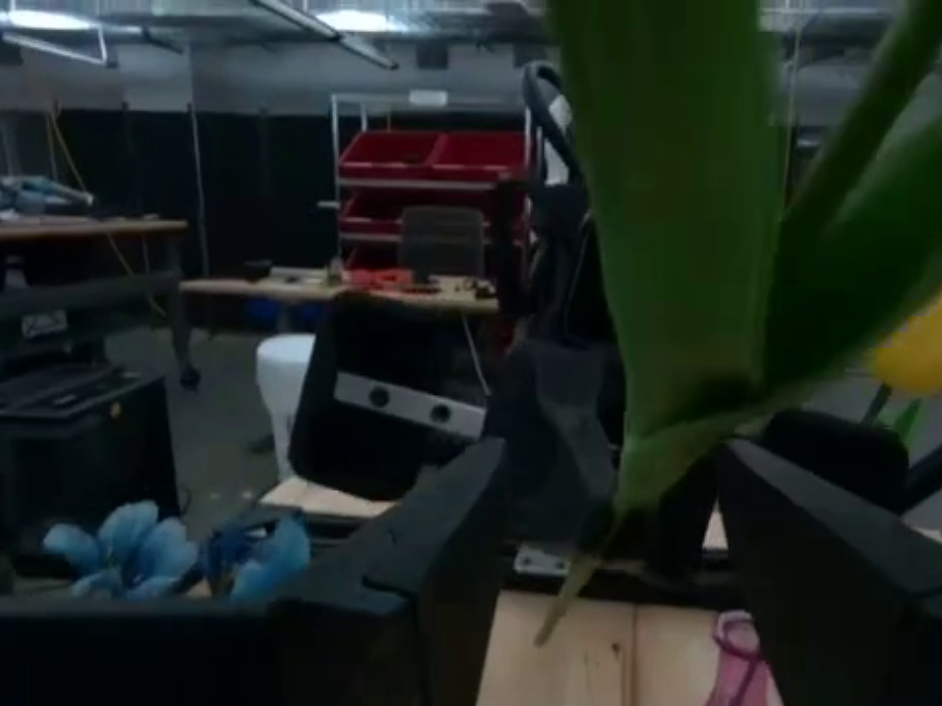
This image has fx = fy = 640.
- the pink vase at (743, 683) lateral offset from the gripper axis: right by 71 mm
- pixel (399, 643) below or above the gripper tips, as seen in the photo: below
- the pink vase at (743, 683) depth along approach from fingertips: 128 mm
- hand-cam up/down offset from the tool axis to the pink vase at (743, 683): down by 183 mm
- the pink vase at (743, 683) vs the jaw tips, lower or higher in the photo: lower
